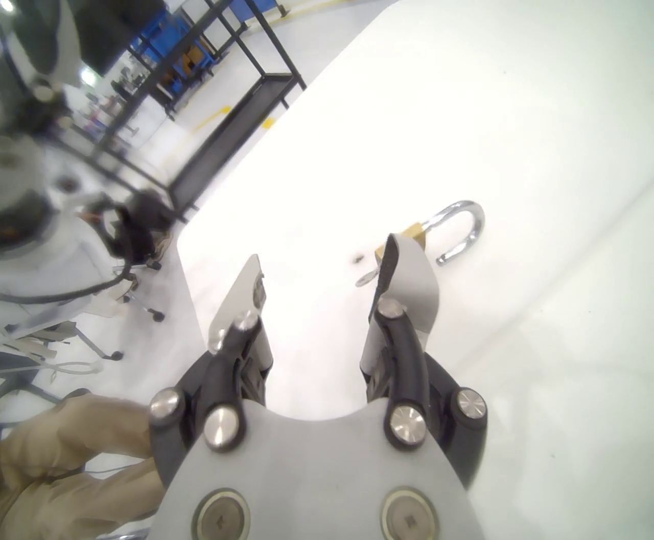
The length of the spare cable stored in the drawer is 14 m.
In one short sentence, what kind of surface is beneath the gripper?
The surface is a smooth white tabletop.
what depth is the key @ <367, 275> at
0.199 meters
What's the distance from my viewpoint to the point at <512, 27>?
0.234 meters
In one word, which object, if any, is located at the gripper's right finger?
Padlock
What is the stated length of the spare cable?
14 m
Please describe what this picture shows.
A two-fingered robotic gripper is positioned over a white table on which an open padlock lies, with a black metal cart, other equipment and a person's legs visible to the left.
